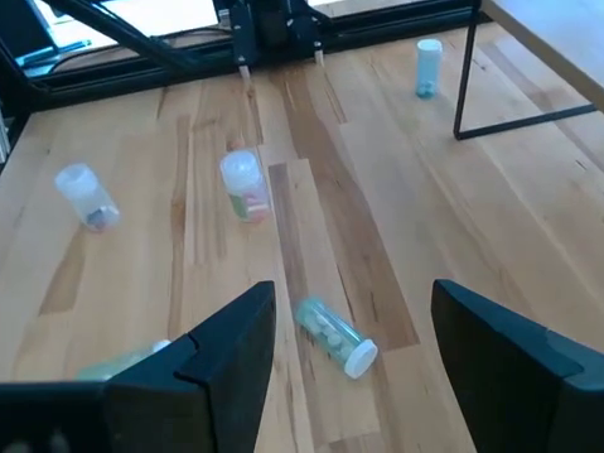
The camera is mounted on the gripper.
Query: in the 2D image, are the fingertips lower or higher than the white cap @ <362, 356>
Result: higher
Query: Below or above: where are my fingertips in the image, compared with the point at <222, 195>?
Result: below
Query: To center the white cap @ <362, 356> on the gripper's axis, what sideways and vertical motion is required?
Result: 0.6 inches right and 4.7 inches down
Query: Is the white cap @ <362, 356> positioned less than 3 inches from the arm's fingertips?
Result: no
